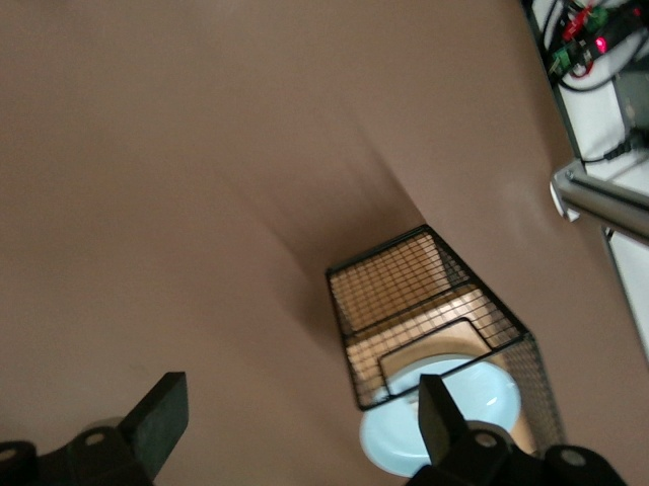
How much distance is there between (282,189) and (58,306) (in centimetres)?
34.7

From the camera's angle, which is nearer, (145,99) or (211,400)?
(145,99)

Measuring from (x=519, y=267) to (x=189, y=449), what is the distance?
2.021 ft

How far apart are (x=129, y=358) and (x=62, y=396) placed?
127mm

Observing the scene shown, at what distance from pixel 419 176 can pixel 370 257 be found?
12.8cm

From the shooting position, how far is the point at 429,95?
474mm

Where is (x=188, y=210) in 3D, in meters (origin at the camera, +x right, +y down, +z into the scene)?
(-0.177, -0.047, 0.497)

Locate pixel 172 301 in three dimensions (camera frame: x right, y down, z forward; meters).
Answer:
(-0.216, 0.076, 0.547)

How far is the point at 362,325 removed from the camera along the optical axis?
0.435 meters

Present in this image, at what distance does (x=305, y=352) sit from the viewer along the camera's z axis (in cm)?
61.0

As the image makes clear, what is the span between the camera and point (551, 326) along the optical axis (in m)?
0.641

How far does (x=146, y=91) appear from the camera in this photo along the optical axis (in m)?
0.437

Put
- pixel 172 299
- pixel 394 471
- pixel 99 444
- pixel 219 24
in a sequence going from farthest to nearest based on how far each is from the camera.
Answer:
pixel 172 299, pixel 394 471, pixel 219 24, pixel 99 444

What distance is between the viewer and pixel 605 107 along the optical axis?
50.4cm

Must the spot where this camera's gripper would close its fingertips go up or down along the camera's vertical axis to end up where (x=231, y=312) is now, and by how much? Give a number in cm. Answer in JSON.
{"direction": "down", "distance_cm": 3.2}

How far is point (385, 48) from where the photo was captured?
44.8 cm

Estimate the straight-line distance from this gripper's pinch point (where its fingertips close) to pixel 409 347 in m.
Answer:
0.260

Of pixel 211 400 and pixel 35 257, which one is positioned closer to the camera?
pixel 35 257

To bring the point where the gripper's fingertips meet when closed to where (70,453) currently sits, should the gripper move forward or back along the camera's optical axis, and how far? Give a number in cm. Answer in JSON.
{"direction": "back", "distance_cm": 6.6}

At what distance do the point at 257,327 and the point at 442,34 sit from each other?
17.84 inches

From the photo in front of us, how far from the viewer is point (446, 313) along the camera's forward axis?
39.8 cm

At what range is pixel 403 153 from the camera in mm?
499

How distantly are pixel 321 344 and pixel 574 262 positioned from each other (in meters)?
0.406

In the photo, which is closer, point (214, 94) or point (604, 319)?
point (214, 94)

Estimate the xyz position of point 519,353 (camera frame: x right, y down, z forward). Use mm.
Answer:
(179, 100, 363)

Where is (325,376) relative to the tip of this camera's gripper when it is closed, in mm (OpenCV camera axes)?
(6, 146, 468)

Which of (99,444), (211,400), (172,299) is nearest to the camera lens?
(99,444)
